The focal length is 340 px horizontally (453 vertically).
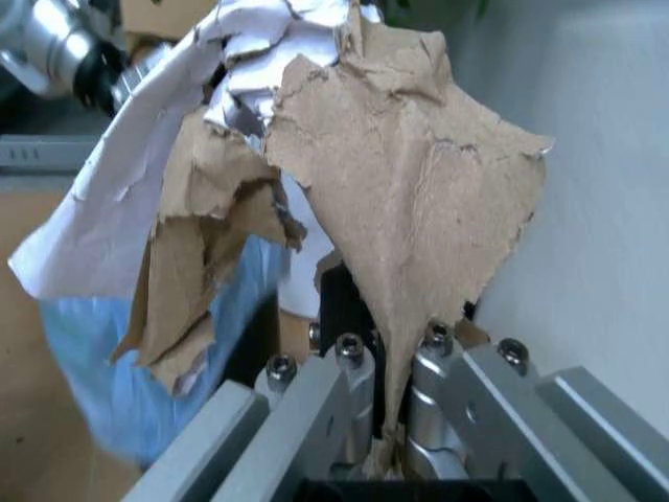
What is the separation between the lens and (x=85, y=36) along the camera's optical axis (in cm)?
41.0

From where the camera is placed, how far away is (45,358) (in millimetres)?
668

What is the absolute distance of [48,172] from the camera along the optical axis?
119.6 cm

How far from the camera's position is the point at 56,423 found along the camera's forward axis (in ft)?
1.874

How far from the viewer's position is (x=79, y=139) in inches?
48.18

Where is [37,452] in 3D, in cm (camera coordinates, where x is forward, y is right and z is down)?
(53.2, -47.0, 23.5)

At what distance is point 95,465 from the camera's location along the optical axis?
1.731ft

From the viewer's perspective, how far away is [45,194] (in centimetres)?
116.9

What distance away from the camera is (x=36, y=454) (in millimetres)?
530

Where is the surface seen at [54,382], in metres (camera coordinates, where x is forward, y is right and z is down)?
(0.629, -0.523, 0.180)

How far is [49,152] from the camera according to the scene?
3.862 feet

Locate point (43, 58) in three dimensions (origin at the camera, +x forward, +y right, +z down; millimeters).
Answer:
(411, -356, -181)
